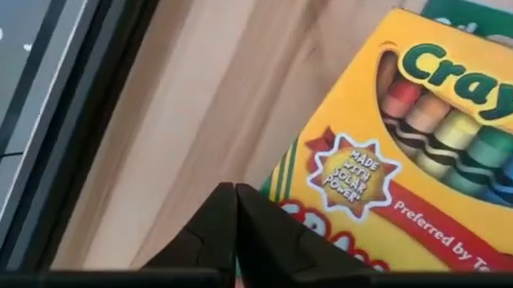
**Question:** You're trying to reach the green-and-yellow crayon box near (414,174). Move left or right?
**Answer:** right

